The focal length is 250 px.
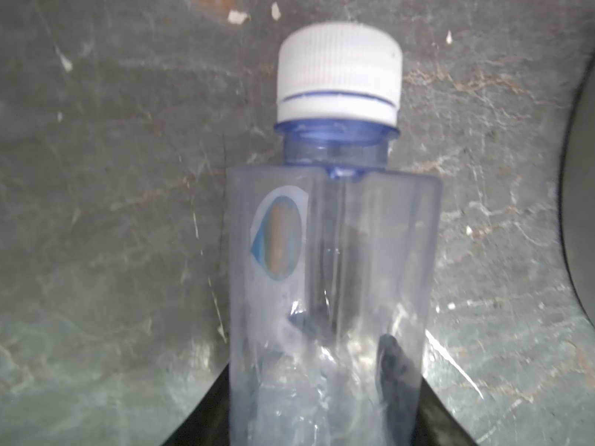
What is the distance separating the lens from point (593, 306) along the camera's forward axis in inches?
4.53

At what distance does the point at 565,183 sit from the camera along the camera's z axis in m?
0.108

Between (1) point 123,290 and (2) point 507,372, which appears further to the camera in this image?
(2) point 507,372

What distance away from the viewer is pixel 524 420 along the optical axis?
0.416 feet

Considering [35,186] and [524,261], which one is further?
[524,261]

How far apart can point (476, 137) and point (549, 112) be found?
4.1 cm

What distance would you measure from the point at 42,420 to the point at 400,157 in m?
0.166

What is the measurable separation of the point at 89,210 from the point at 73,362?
53mm

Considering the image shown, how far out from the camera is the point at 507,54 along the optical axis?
10.1cm

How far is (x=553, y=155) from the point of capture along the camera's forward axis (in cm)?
10.9

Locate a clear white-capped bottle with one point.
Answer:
[331,270]

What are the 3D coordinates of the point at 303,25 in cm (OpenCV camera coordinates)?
(0.3, -7.1, 9.3)

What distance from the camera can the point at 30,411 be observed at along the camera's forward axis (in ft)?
0.340

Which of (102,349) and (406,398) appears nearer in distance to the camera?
(406,398)

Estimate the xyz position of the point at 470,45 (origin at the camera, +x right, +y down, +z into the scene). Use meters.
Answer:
(0.076, -0.073, 0.099)

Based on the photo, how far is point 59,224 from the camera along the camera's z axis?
3.79 inches

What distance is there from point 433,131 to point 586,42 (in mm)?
91

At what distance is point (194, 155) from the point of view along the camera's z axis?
0.097 meters
